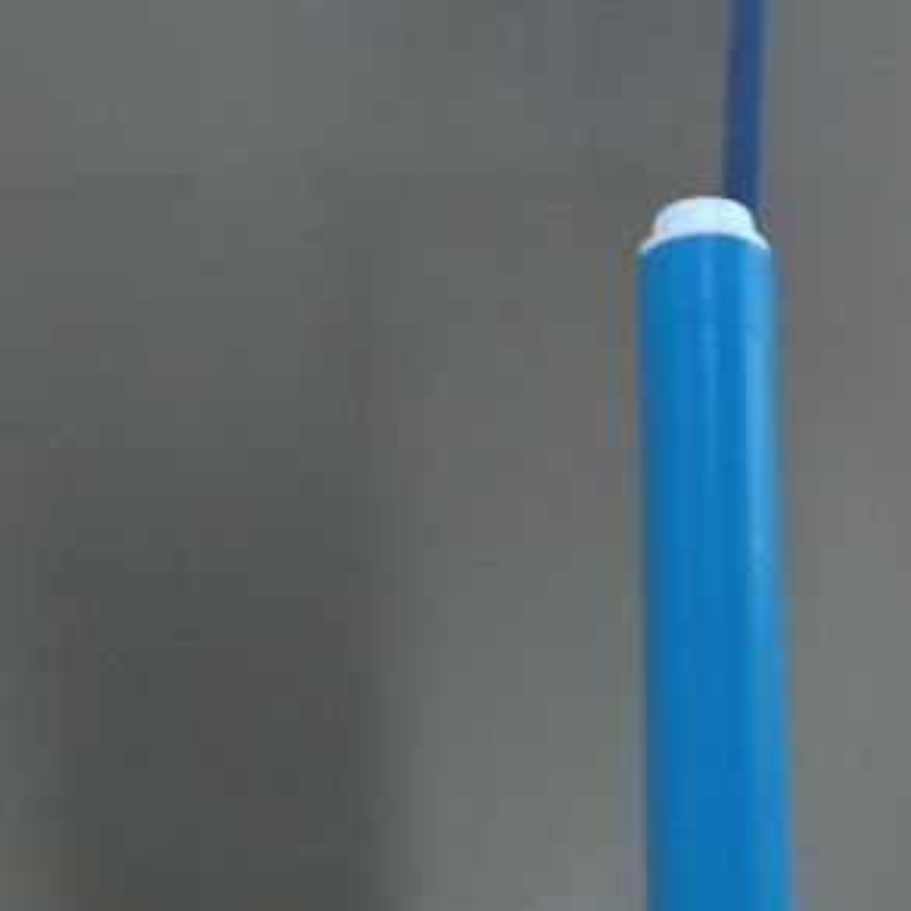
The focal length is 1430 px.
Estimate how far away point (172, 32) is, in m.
0.403
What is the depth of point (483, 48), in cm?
40.4
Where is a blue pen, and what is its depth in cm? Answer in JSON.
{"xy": [716, 806], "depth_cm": 15.3}
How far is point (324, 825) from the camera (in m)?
0.397
